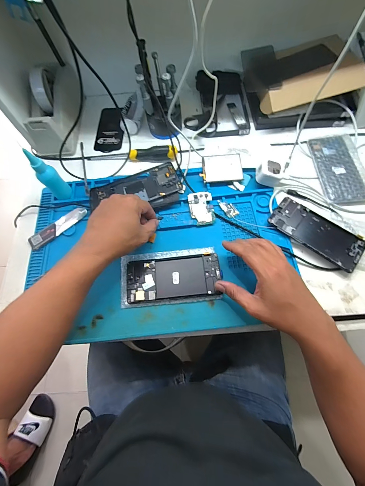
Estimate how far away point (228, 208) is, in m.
0.441
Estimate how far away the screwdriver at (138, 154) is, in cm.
49.7
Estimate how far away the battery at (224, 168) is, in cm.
47.0
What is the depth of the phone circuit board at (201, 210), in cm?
43.6
